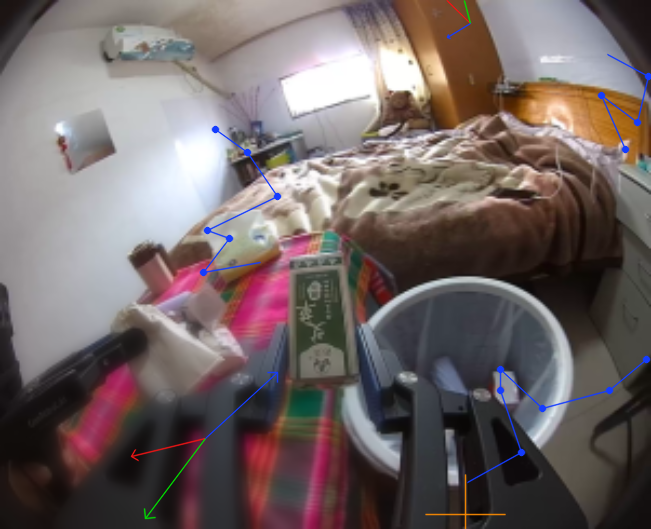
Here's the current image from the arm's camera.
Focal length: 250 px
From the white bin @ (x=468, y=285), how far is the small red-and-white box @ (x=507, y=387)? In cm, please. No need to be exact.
Just about 14 cm.
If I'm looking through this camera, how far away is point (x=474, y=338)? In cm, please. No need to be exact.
I'd say 28 cm.
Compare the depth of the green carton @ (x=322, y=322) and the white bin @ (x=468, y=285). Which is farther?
The white bin, it's more distant.
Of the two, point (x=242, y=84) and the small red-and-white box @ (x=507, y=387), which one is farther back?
point (x=242, y=84)
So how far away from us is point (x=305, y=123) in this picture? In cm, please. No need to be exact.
It's roughly 239 cm from the lens.
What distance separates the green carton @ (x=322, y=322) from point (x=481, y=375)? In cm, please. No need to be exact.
Best guess: 32 cm.
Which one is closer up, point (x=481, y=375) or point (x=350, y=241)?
That's point (x=481, y=375).
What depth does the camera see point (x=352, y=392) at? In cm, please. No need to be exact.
I'd say 21 cm.
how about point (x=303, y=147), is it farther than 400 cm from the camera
nope
